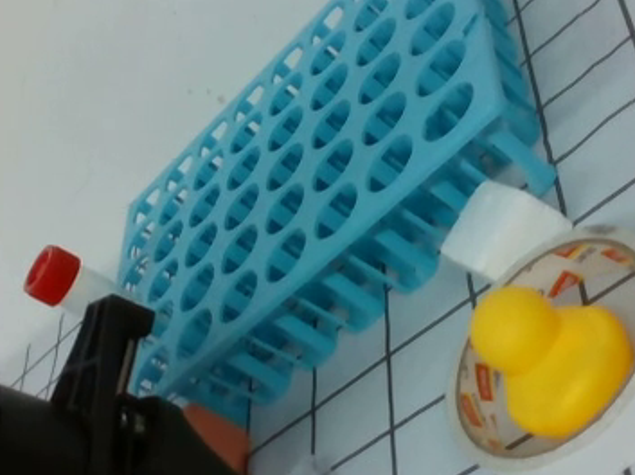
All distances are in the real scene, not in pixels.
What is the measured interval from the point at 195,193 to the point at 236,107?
2.10 inches

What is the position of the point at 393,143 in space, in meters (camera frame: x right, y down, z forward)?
(0.031, -0.038, 0.442)

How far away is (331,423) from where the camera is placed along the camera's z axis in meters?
0.452

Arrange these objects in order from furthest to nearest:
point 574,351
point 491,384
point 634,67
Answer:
1. point 634,67
2. point 491,384
3. point 574,351

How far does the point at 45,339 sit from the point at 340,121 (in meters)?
0.398

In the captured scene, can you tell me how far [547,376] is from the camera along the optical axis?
331 millimetres

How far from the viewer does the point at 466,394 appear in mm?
372

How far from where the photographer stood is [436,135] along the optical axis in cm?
43.2

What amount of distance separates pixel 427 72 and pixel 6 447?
0.226m

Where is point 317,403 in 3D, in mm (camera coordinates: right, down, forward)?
(0, 73, 469)

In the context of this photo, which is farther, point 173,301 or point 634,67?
point 173,301

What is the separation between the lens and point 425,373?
0.422 m

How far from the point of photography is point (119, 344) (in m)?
0.380

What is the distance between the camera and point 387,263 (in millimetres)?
460

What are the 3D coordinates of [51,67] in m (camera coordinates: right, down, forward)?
(-0.168, -0.107, 0.691)

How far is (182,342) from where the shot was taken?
501 millimetres

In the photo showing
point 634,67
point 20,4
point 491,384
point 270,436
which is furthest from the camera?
point 20,4

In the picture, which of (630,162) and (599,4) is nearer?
(630,162)

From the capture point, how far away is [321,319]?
1.580 feet

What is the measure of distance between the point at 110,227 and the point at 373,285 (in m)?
0.354

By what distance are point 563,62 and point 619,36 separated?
27 mm

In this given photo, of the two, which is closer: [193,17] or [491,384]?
[491,384]

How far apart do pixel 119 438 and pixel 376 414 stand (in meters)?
0.110
